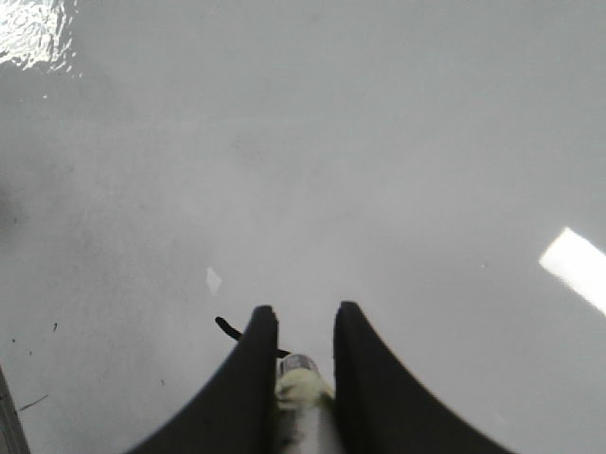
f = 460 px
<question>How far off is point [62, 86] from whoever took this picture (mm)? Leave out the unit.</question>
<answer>286</answer>
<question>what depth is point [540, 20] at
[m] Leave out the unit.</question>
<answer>0.211</answer>
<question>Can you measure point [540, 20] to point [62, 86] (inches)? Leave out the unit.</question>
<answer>10.5</answer>
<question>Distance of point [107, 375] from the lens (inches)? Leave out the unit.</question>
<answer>8.2</answer>
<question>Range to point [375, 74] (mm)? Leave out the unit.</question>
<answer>221</answer>
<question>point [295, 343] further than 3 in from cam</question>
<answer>Yes</answer>
